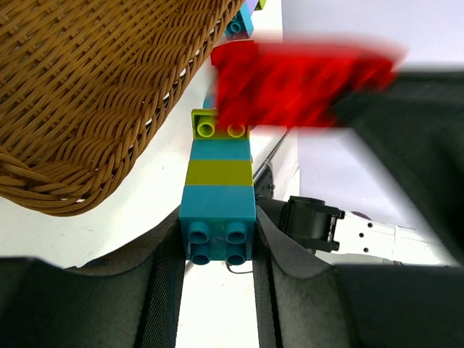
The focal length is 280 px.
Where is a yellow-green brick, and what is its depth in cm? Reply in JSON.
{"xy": [235, 173], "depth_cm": 13.3}
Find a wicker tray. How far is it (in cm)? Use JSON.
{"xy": [96, 72], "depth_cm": 20.1}
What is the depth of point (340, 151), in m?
0.69
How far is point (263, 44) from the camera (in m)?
0.09
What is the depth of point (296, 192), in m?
0.79
